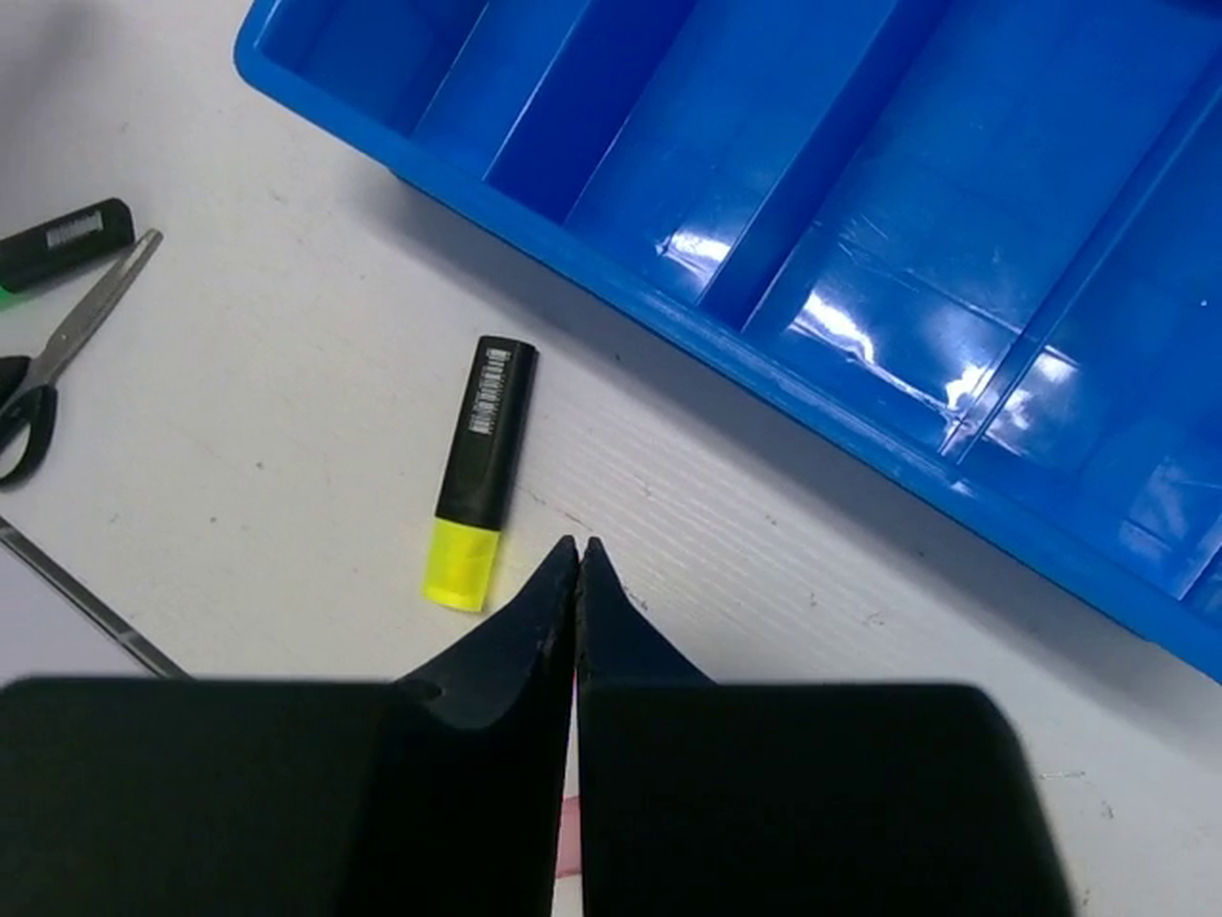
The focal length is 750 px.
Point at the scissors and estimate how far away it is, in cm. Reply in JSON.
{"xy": [27, 381], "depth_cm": 36.9}
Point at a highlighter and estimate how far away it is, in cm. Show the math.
Location: (478, 488)
Edge pixels: (448, 607), (512, 341)
Apparent span = sqrt((512 - 448)**2 + (607 - 341)**2) = 274 px
True span ~ 10.3 cm
Distance from the camera = focal length * true span / apparent span = 750 * 10.3 / 274 = 28.2 cm
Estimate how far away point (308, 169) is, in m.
0.328
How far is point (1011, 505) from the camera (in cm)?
16.7
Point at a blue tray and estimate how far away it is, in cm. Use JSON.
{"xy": [927, 218], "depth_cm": 24.9}
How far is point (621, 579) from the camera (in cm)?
27.7
